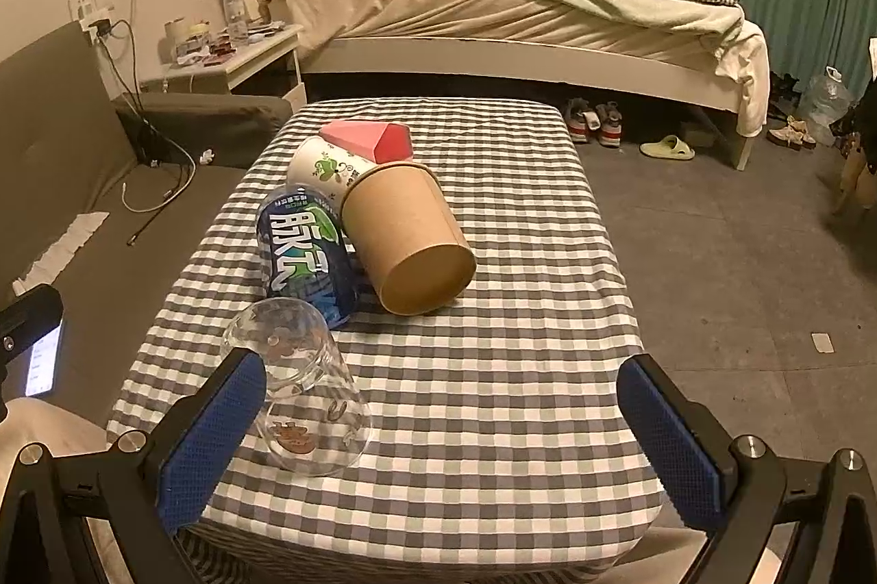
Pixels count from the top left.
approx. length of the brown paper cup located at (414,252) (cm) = 11.5
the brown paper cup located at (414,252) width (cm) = 7.2
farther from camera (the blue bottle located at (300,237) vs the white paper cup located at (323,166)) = white paper cup
